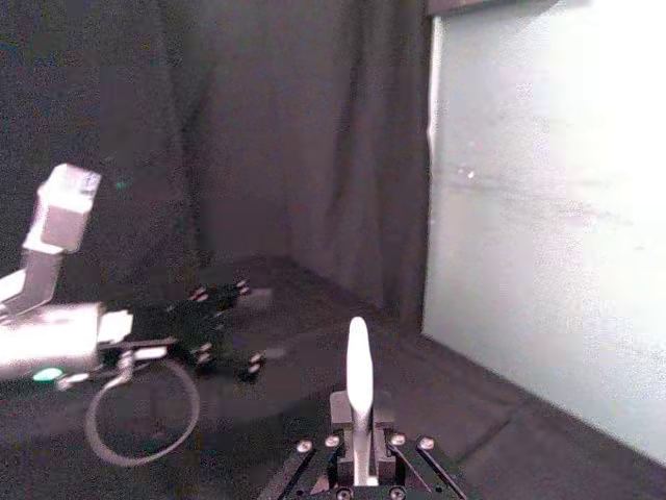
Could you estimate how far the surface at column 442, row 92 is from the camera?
82.1 cm.
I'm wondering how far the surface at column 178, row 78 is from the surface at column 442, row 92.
It comes to 50.1 cm.
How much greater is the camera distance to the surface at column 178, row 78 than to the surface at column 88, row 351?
Just about 37.0 cm.
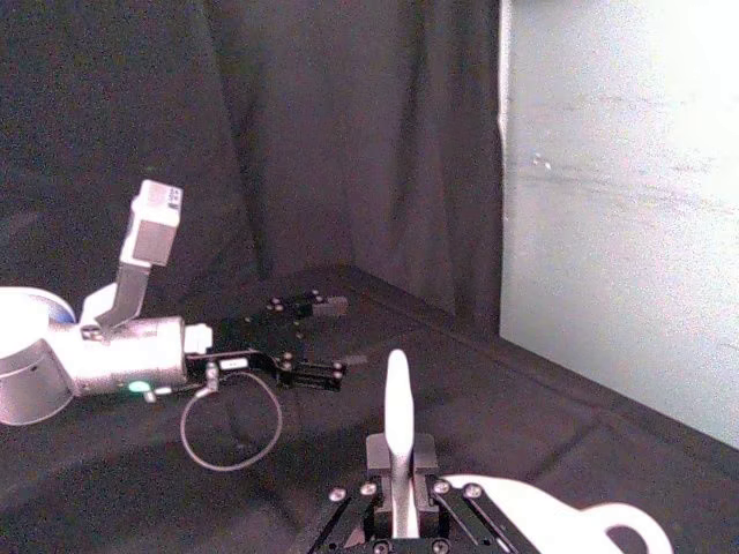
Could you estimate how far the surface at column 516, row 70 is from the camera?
81.6 cm.
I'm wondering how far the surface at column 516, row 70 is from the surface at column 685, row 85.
It comes to 28.5 cm.
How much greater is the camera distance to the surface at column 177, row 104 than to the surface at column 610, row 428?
Just about 26.5 cm.
